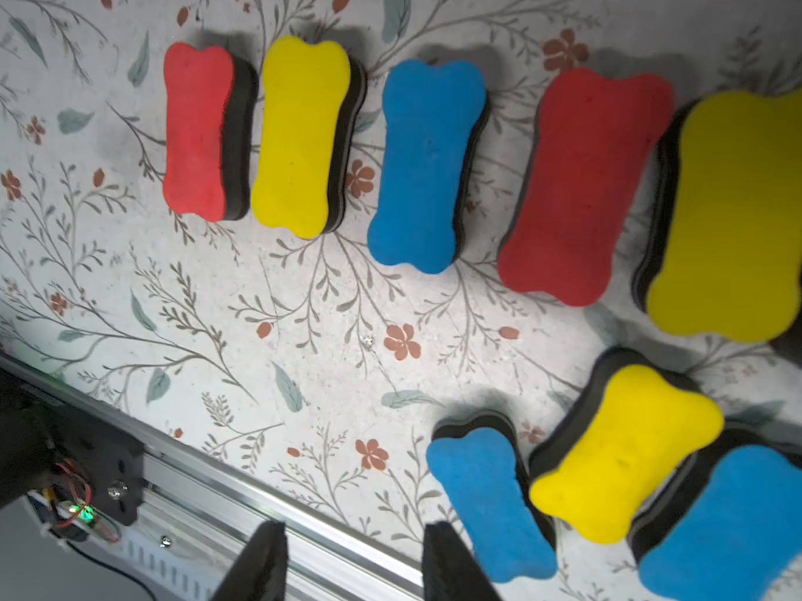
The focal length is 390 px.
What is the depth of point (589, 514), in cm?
15.9
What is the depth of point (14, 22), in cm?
23.0
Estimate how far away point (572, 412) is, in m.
0.165
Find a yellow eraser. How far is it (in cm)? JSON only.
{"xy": [763, 148], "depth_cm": 11.5}
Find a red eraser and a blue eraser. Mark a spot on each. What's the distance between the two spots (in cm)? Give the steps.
Red eraser: pixel (603, 122), depth ~ 12.6 cm
Blue eraser: pixel (432, 97), depth ~ 14.3 cm
Gap across the image ~ 5.4 cm
Depth gap = 14.3 - 12.6 = 1.7 cm
Total distance = sqrt(gap across the image**2 + depth gap**2) = sqrt(5.4**2 + 1.7**2) = 5.7 cm
